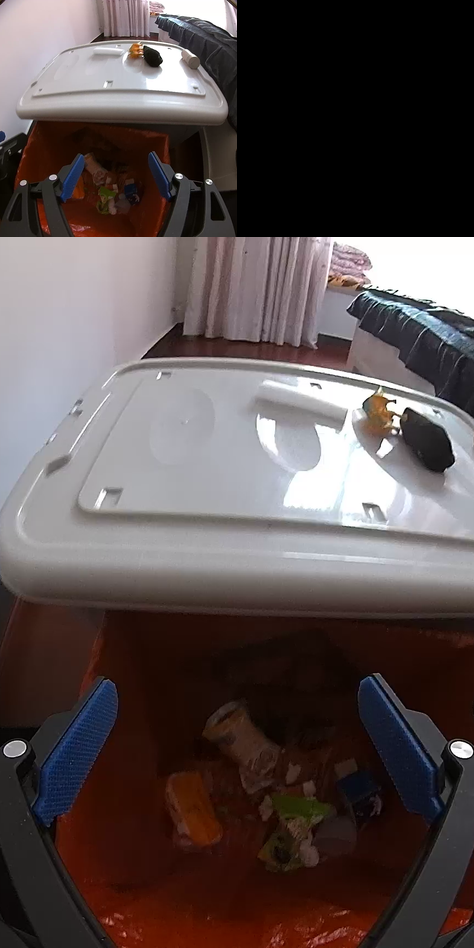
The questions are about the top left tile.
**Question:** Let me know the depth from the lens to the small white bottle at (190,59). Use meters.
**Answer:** 0.271 m

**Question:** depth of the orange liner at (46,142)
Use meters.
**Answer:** 0.297 m

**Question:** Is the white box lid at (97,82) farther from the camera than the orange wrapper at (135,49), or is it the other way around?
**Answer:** The orange wrapper

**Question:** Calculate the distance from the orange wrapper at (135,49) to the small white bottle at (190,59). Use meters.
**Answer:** 0.185 m

